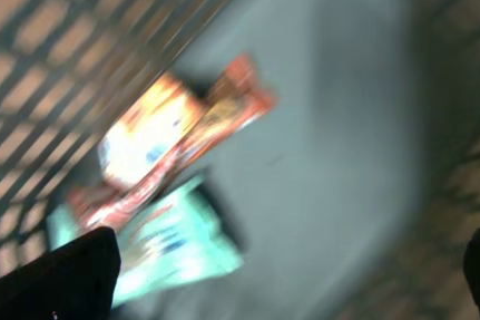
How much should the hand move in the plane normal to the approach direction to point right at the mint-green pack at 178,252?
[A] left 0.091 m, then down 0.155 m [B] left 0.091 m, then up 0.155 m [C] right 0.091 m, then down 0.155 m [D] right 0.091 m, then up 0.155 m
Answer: A
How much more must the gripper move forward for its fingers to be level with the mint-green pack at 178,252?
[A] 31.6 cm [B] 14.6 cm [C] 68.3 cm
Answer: B
